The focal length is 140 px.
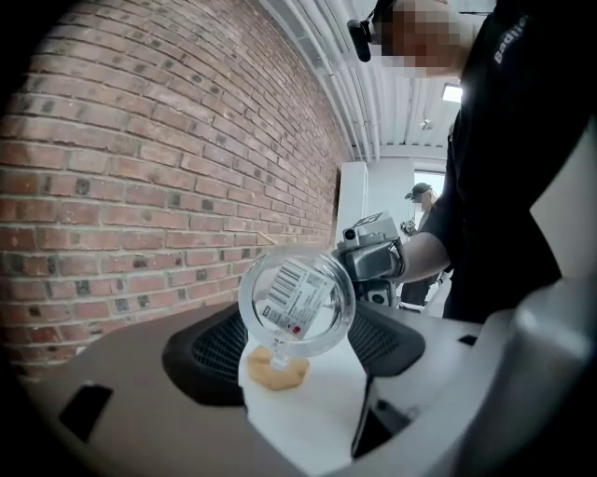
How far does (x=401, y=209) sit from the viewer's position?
2.21 meters

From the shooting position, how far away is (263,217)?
0.64 m

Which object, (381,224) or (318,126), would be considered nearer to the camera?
(381,224)

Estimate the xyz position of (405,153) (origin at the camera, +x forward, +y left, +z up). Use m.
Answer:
(2.116, -2.055, 1.612)

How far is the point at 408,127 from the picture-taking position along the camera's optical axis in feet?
5.37

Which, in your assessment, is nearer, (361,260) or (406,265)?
(361,260)

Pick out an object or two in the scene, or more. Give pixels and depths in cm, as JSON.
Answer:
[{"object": "cup", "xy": [296, 304], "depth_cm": 7.3}]

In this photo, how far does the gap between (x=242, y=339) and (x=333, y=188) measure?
157.5 cm

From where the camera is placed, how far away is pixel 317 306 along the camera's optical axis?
0.242 feet

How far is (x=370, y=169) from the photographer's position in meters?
2.42

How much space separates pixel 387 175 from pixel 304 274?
119.29 inches

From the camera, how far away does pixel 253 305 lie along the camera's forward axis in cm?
7.4

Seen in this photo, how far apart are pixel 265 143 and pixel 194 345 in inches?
28.50

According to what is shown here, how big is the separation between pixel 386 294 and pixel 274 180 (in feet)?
2.19

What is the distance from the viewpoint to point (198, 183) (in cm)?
36.6

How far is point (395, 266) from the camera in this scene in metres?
0.17

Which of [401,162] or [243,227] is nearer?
[243,227]

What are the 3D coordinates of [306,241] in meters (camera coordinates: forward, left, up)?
(1.060, -0.054, -0.043)
